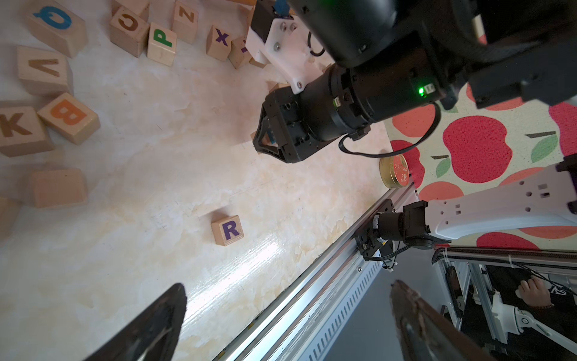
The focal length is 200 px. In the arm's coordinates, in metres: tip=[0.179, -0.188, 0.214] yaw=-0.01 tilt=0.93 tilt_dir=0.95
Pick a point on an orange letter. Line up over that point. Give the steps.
Orange letter: at (65, 109)
Where the gripper would land: (186, 254)
Gap right in the image ≈ -0.124 m
Gap up in the image ≈ 0.129 m
Image right, in the arm's axes = (cos(yaw), sin(yaw)) = (cos(-0.01), sin(-0.01)) = (1.000, -0.010)
Image up, in the arm's axes = (-sin(yaw), cos(yaw)) = (0.010, 1.000)
Move = gap right · image right + gap up · image up = -0.124 · (1.000, -0.010) + 0.129 · (0.010, 1.000) = (-0.123, 0.130) m
Goal = tip + move = (0.179, -0.188) + (-0.123, 0.130) = (0.056, -0.058) m
Length of the move = √((-0.123)² + 0.130²) = 0.179 m
Lined up before the move (within 0.02 m)? 0.179 ≥ 0.02, so no
